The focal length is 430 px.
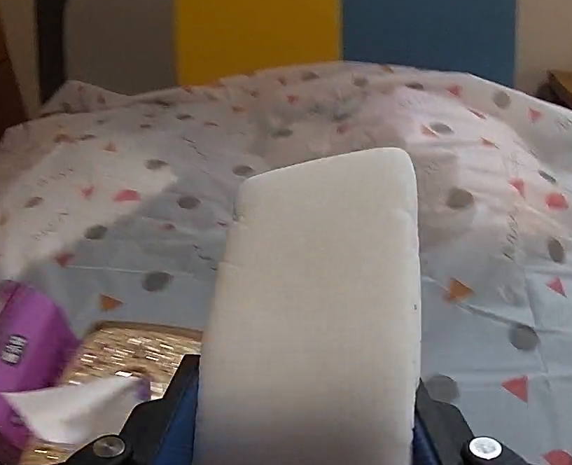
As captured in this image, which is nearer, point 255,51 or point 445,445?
point 445,445

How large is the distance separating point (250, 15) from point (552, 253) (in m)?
0.77

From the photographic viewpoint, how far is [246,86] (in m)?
0.89

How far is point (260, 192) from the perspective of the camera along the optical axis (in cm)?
13.3

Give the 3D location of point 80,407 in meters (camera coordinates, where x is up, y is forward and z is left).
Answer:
(-0.086, 0.184, 0.103)

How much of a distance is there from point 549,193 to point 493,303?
19.6cm

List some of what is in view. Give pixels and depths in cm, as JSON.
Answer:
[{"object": "purple cardboard tissue box", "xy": [14, 348], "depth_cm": 22.0}, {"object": "white rectangular foam sponge", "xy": [316, 333], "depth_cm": 10.0}, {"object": "patterned plastic tablecloth", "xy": [549, 265], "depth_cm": 40.7}]

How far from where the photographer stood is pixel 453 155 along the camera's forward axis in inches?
19.36

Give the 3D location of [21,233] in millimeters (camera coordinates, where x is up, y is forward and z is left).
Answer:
(2, 515, 367)

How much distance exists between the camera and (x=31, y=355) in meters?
0.23

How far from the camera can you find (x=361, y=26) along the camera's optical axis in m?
0.81

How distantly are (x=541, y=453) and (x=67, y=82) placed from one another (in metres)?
1.26

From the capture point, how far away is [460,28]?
764 mm

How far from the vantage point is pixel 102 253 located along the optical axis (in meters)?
0.49

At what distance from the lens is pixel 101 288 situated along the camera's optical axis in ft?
1.45

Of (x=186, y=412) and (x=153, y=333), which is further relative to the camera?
(x=153, y=333)

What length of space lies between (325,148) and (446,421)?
22.36 inches

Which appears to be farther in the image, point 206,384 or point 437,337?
point 437,337
